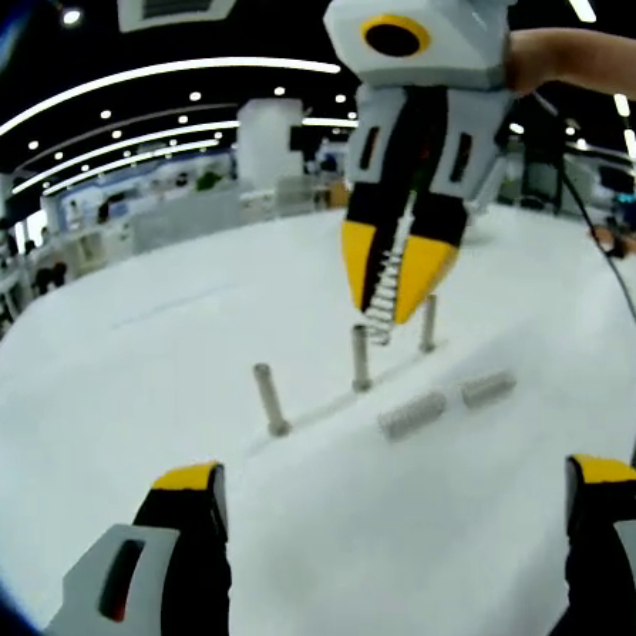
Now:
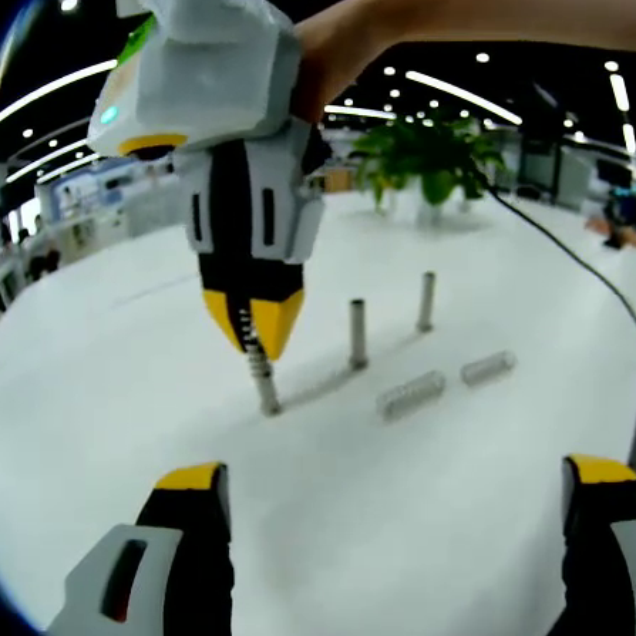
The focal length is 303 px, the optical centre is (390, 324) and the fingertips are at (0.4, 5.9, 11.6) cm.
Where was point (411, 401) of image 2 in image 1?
[413, 422]
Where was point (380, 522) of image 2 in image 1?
[383, 539]
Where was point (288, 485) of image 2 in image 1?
[294, 502]
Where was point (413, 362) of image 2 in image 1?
[416, 383]
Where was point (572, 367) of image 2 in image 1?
[573, 384]
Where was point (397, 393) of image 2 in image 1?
[399, 414]
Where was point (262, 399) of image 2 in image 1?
[269, 418]
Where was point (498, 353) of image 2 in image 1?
[499, 373]
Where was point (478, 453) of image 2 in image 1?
[479, 472]
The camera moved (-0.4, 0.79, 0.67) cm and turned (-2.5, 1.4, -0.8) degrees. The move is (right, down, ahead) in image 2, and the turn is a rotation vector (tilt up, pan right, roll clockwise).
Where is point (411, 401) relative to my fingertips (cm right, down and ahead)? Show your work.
Match in image 1: (413, 422)
Lens distortion: small
With the camera's turn undone = (413, 422) rotated by (2.5, -1.4, 0.8) degrees = (404, 408)
Parallax in x = 404 - 411 = -7 px, too small to triangulate
Estimated depth ~ 21.1 cm
Right of the camera = (x - centre x) * depth / focal length = (411 - 390) * 21.1 / 303 = 1.5 cm
Down from the camera = (y - centre y) * depth / focal length = (401 - 324) * 21.1 / 303 = 5.4 cm
From the fingertips = (right, down, depth) - fingertips = (1.5, 5.4, 21.1) - (0.4, 5.9, 11.6) = (1.1, -0.5, 9.5) cm
Would closing now pinch that exact spot? no
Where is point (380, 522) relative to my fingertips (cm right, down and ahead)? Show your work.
Match in image 1: (383, 539)
Lens distortion: too large to triangulate
Estimated depth ~ 13.4 cm
Right of the camera ~ -0.5 cm
Down from the camera ~ 10.4 cm
From the fingertips = (right, down, depth) - fingertips = (-0.5, 10.4, 13.4) - (0.4, 5.9, 11.6) = (-0.9, 4.5, 1.8) cm
Would closing now pinch that exact spot? no
